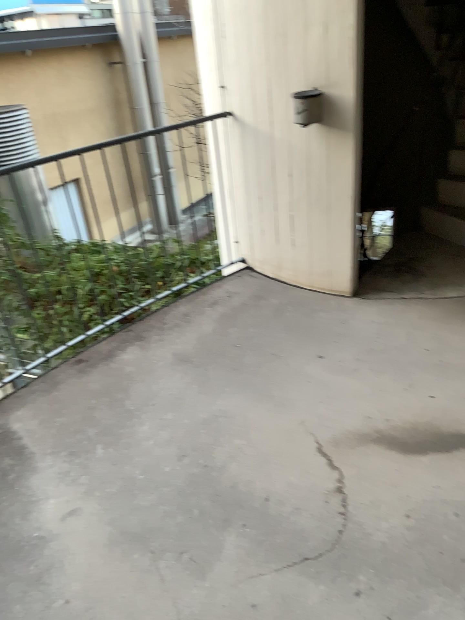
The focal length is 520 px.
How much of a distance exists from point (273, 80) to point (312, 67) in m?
0.24

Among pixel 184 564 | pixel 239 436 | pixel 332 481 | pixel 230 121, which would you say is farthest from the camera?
pixel 230 121

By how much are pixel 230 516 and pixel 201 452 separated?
33 centimetres

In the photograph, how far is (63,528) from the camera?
1.78m

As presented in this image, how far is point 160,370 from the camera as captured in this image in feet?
8.46

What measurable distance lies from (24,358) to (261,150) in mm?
1747

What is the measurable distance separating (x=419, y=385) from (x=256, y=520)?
1.00m

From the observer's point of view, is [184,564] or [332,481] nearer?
[184,564]

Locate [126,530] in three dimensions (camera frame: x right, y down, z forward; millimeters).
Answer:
(-357, 769, 1749)

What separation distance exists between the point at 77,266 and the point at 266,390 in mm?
1259

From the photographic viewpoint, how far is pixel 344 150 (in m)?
2.72

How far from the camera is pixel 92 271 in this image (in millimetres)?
2898

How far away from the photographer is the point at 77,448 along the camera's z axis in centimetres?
213

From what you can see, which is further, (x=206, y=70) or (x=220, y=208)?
(x=220, y=208)

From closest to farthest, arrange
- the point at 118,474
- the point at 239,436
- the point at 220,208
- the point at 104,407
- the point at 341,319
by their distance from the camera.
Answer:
1. the point at 118,474
2. the point at 239,436
3. the point at 104,407
4. the point at 341,319
5. the point at 220,208

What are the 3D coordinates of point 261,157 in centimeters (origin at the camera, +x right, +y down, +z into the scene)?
(18, -86, 305)

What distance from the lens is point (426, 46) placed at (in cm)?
391

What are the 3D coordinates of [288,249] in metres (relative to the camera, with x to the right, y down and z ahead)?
(0.35, -0.33, 3.20)

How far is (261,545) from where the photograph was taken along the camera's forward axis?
166 centimetres

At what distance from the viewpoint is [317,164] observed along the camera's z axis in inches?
112

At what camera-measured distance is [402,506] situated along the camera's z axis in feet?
5.72

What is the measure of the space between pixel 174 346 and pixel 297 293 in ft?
2.90

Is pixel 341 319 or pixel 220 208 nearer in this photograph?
pixel 341 319
